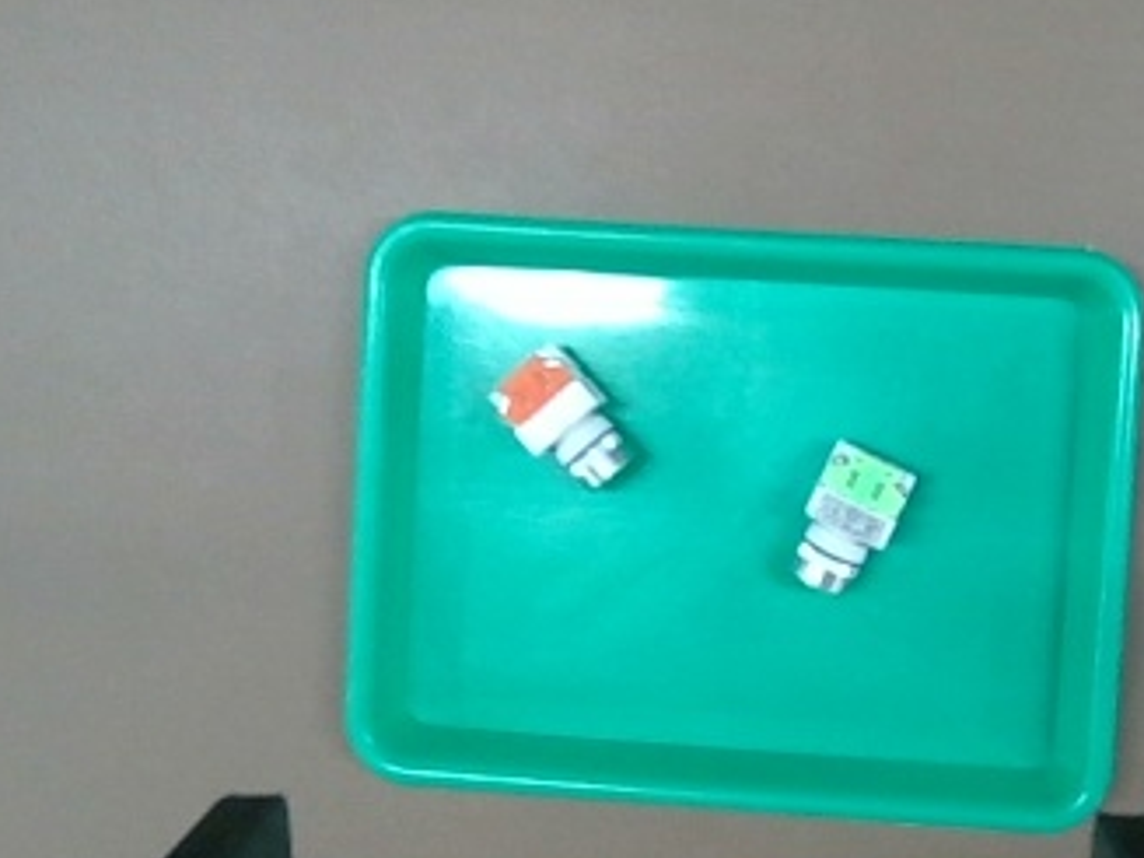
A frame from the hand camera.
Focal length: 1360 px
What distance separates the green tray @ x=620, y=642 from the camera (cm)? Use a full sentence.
In this image, the depth of the green tray @ x=620, y=642 is roughly 61.7 centimeters.

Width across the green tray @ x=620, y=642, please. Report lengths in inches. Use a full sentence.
Side to side, the width of the green tray @ x=620, y=642 is about 13.2 inches.

